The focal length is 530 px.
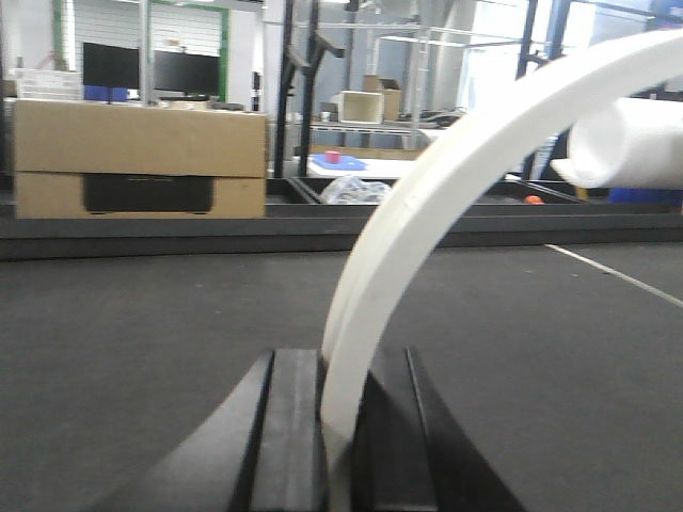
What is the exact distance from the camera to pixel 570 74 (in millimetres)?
91

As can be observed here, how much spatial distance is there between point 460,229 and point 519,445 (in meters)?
0.692

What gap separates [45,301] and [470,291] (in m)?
0.722

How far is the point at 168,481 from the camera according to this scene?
7.3cm

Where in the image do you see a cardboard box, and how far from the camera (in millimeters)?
[140,160], 1009 millimeters

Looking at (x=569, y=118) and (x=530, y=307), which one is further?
(x=530, y=307)

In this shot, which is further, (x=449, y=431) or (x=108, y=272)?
(x=108, y=272)

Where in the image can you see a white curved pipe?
(427, 196)

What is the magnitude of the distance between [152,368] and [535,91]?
66.1cm

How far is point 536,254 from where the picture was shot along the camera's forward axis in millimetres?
1251

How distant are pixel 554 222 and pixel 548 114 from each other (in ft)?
4.355

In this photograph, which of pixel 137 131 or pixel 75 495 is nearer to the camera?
pixel 75 495

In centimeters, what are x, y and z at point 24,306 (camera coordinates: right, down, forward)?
(-45.7, 11.4, 80.5)

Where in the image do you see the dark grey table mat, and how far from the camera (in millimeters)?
[129, 321], 782 millimeters

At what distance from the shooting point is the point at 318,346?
28.34 inches

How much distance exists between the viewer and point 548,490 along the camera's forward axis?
20.21 inches

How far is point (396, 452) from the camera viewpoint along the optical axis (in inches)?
3.17

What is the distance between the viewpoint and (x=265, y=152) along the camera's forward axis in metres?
1.068

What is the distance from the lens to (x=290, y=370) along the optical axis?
10.4 centimetres

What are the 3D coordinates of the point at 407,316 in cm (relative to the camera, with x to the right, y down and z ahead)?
(13.1, 14.1, 87.3)

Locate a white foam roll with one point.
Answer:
(630, 144)
